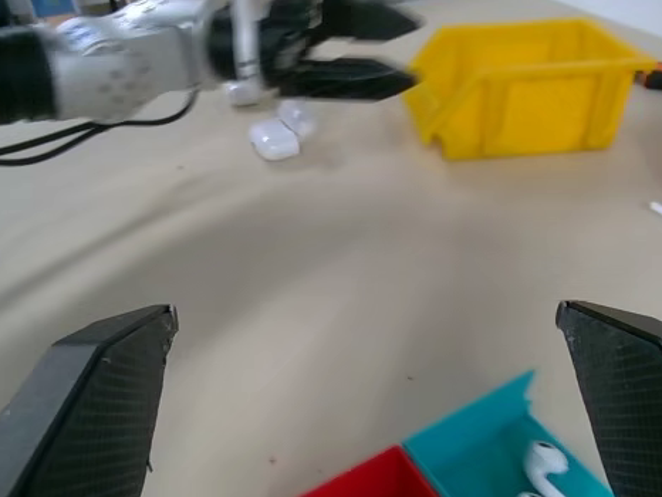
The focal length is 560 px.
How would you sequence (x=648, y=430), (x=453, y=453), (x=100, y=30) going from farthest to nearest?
(x=100, y=30)
(x=453, y=453)
(x=648, y=430)

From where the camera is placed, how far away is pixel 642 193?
423 millimetres

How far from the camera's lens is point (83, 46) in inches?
13.52

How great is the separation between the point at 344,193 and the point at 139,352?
0.368 metres

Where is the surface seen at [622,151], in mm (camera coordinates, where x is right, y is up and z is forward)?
(250, 83, 478)

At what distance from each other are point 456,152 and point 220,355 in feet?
0.895

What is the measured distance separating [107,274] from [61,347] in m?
0.326

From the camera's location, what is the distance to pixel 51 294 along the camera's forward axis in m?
0.366

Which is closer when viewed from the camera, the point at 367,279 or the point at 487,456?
the point at 487,456

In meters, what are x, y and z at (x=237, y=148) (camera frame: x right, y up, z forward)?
(-0.084, 0.090, 0.519)

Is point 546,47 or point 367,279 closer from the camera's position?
point 367,279

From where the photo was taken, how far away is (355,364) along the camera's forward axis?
0.302 meters

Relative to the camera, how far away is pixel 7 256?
0.403m

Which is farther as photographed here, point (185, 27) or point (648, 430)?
point (185, 27)

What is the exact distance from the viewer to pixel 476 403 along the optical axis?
0.781ft

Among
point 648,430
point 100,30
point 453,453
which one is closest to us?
point 648,430

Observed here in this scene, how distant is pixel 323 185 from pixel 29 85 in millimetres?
215

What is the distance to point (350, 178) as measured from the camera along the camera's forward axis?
465 millimetres

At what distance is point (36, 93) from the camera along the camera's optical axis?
0.334 metres

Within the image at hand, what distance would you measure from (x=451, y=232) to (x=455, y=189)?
0.060m

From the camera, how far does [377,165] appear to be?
48.1 cm

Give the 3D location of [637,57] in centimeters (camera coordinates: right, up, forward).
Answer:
(24.7, 15.4, 45.4)

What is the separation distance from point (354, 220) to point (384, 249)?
0.136 ft
